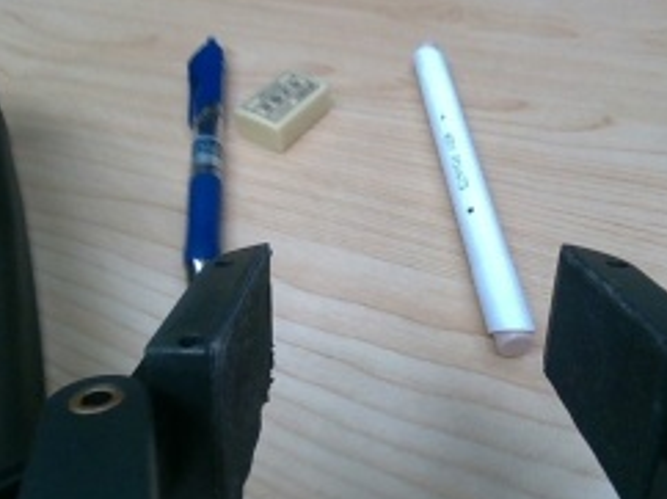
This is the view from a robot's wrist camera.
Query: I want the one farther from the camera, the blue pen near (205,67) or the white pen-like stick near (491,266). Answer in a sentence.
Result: In terms of distance to the camera, between the blue pen near (205,67) and the white pen-like stick near (491,266) the larger belongs to the blue pen.
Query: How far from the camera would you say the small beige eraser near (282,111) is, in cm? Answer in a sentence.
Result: Looking through the camera, the small beige eraser near (282,111) is about 22.6 centimeters away.
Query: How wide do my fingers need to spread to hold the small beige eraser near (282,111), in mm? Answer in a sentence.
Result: In reality, the small beige eraser near (282,111) is 24 millimeters wide.
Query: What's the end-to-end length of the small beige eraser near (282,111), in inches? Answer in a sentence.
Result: Physically, the small beige eraser near (282,111) is about 1.4 inches in length.
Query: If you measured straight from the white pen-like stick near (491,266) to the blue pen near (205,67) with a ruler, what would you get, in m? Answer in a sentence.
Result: In the real scene, the white pen-like stick near (491,266) and the blue pen near (205,67) are separated by 0.153 meters, point to point.
